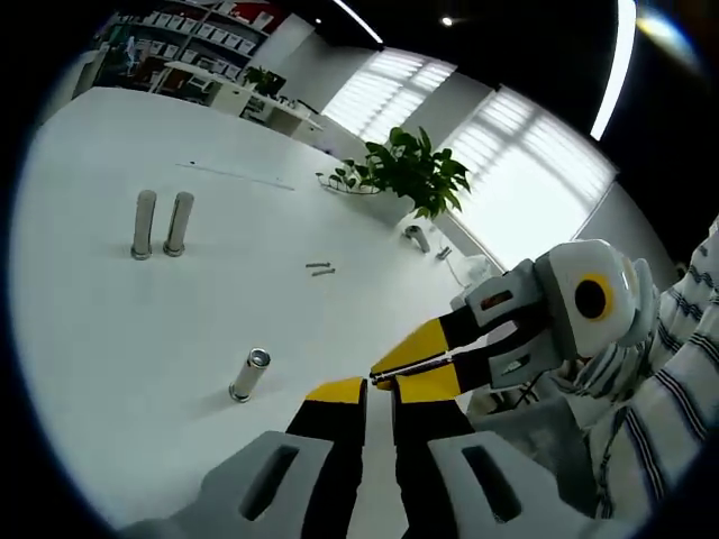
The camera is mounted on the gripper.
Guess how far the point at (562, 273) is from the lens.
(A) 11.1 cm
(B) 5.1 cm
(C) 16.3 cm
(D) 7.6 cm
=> (A) 11.1 cm
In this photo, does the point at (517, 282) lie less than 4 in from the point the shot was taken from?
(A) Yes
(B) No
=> (B) No
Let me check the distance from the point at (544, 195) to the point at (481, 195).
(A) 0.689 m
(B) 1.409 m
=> (A) 0.689 m
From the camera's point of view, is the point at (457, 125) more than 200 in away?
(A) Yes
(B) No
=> (B) No
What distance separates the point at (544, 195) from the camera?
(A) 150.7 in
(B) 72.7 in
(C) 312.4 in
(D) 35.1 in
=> (B) 72.7 in
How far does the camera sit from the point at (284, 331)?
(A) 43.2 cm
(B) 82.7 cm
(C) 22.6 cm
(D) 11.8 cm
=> (C) 22.6 cm
